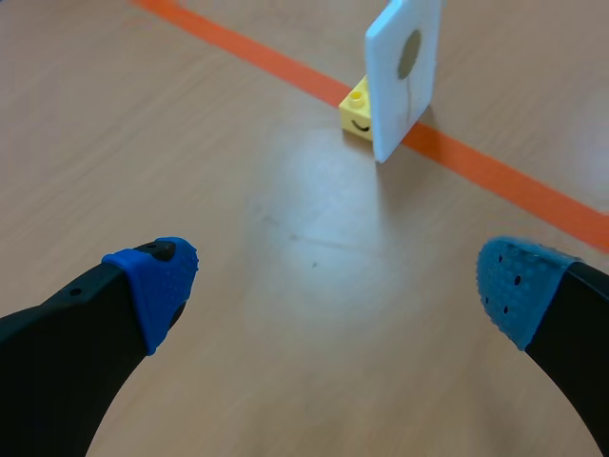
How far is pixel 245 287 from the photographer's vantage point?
196mm

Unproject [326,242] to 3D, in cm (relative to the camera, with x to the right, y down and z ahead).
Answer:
(1.0, 0.4, 20.0)

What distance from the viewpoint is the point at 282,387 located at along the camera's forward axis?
173 mm

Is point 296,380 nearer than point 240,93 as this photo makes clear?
Yes

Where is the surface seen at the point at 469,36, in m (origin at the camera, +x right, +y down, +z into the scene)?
(0.108, -0.133, 0.247)

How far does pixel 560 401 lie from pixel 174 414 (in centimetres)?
16.9

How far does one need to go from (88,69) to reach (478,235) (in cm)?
31.2

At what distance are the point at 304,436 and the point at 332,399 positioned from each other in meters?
0.020

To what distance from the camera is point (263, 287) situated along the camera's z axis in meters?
0.195

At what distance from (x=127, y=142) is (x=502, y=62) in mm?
252

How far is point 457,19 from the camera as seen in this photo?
25.6 cm

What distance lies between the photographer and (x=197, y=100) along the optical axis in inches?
10.24

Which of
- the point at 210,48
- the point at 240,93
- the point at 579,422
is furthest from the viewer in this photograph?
the point at 210,48

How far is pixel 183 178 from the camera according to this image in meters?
0.233

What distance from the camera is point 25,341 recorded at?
6.1 cm

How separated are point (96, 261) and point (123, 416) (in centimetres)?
8.9

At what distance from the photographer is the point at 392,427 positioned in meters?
0.159

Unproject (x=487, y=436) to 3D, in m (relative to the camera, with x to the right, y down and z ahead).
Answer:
(0.074, 0.083, 0.152)

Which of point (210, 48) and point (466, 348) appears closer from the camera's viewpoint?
point (466, 348)

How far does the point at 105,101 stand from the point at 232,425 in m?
0.244

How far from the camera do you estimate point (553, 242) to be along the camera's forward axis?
7.12 inches

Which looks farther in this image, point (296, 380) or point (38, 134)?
point (38, 134)

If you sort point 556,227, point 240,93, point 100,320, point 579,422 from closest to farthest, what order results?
1. point 100,320
2. point 579,422
3. point 556,227
4. point 240,93
